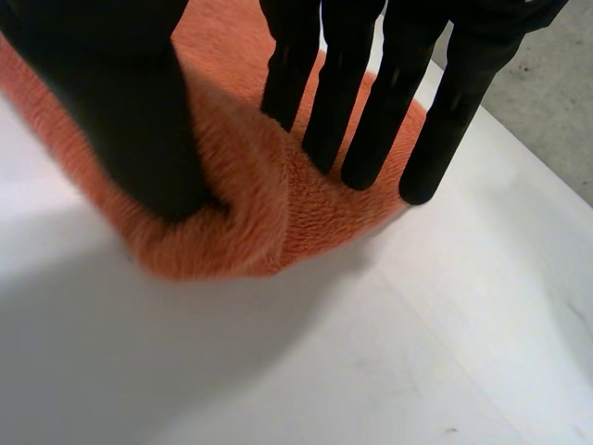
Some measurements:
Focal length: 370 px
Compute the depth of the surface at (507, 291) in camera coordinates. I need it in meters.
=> In this image, the depth of the surface at (507, 291) is roughly 0.235 m.
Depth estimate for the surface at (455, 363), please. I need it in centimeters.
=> In this image, the depth of the surface at (455, 363) is roughly 16.9 cm.
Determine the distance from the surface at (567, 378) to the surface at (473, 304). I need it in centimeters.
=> The vector from the surface at (567, 378) to the surface at (473, 304) has a length of 7.0 cm.
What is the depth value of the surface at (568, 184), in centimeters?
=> The camera is separated from the surface at (568, 184) by 56.7 cm.
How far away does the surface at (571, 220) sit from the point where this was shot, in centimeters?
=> The camera sees the surface at (571, 220) at a depth of 43.3 cm.
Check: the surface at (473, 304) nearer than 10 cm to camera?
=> No
